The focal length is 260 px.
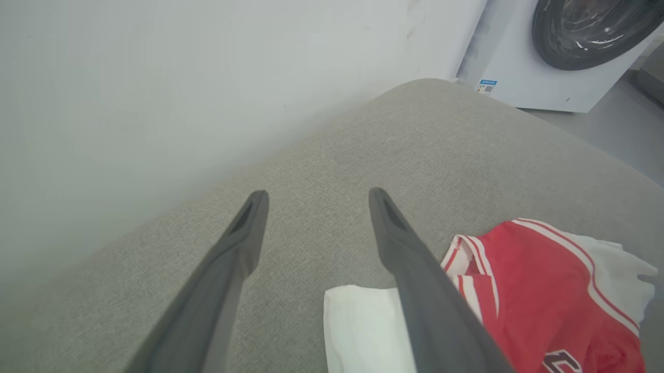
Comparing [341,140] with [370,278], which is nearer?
[370,278]

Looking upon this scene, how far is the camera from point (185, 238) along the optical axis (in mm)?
269

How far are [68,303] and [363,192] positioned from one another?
1.026 ft

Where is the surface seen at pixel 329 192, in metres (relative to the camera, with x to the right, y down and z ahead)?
(0.000, 0.017, 0.312)

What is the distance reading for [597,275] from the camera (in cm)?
22.2

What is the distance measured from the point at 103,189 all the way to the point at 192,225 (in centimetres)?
18.8

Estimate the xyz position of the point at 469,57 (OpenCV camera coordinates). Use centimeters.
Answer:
(64.6, -56.6, 116.2)

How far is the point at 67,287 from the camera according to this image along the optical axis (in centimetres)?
23.3

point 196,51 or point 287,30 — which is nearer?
point 196,51

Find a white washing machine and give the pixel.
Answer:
[559,52]

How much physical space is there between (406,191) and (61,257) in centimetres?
50.3

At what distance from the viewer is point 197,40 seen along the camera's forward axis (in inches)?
13.41

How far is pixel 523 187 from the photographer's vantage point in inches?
13.02

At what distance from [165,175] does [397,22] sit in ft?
2.06

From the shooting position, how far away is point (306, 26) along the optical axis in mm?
451

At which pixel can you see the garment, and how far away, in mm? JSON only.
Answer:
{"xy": [539, 280], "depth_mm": 217}

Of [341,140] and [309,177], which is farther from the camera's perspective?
[341,140]

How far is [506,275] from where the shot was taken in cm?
22.9

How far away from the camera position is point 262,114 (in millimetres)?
484
